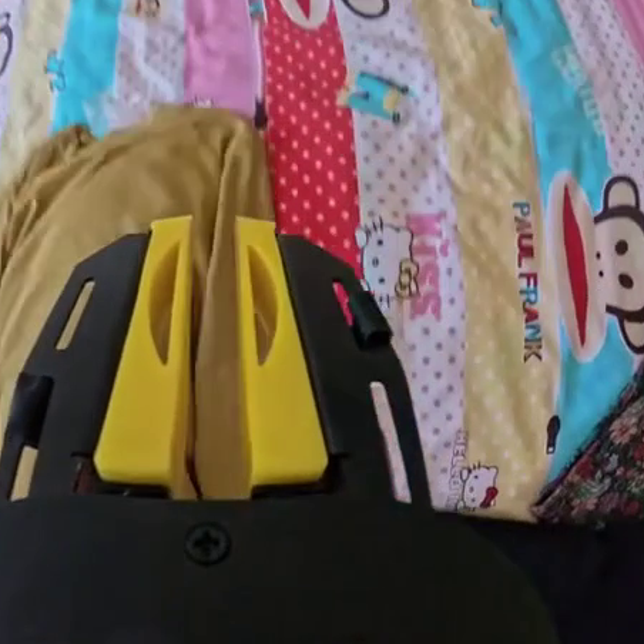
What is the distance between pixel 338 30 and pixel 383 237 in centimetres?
28.7

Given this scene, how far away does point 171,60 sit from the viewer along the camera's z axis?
18.11 inches

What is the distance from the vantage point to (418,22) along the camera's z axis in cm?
43.6

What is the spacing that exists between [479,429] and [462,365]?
0.08m

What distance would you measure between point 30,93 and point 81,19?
165 mm

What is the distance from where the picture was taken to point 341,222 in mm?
449

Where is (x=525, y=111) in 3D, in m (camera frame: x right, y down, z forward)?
(0.274, -0.242, 0.436)

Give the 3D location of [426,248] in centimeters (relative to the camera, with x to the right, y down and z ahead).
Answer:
(12.1, -7.8, 44.8)

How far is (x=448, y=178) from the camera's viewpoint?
44.5 cm

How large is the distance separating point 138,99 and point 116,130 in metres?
0.06

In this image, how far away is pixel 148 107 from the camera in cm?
46.1

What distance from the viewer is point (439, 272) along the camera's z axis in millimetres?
449

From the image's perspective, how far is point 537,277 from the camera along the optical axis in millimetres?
444

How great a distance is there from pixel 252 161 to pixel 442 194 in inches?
8.92

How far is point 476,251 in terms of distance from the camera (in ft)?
1.47

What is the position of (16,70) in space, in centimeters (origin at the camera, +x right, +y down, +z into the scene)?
(-53.1, -44.2, 46.1)

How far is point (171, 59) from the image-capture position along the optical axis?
0.46 metres

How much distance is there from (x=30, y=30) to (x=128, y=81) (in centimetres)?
30.4
